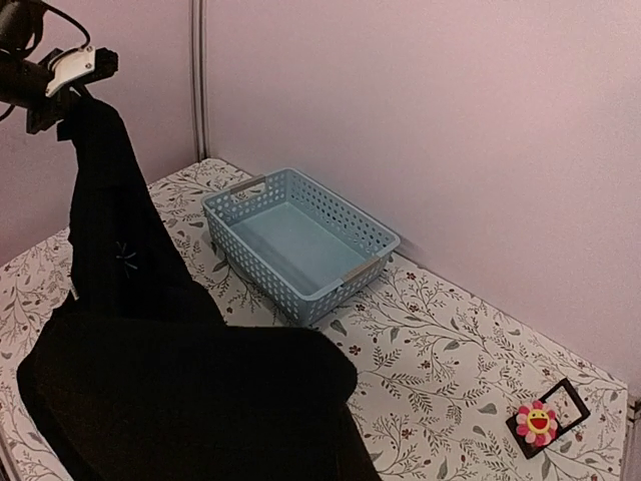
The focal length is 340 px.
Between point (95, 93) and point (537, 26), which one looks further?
point (95, 93)

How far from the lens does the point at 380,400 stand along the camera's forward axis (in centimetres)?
41.4

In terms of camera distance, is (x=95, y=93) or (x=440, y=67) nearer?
(x=440, y=67)

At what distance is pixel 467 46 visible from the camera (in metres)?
0.389

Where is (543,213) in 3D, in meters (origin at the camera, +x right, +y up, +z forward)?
(0.325, 0.037, 0.430)

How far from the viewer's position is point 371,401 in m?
0.411

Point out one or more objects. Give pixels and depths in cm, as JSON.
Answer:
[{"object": "black stand", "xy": [523, 445], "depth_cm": 5.8}, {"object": "brooch", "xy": [538, 422], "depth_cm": 35.8}]

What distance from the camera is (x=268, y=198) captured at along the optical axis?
69.4cm

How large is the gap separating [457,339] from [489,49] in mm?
432

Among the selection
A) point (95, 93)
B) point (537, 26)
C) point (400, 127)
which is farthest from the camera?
point (95, 93)

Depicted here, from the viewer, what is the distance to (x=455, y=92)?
1.424 ft

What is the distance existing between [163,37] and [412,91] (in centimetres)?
56.6

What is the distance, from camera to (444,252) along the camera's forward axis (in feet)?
1.894

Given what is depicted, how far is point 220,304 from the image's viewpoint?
0.509 meters

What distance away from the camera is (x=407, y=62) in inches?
17.94

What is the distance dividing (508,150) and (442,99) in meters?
0.121

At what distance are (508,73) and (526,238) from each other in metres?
0.248

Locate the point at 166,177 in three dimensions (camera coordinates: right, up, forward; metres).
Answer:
(-0.382, 0.151, 0.773)
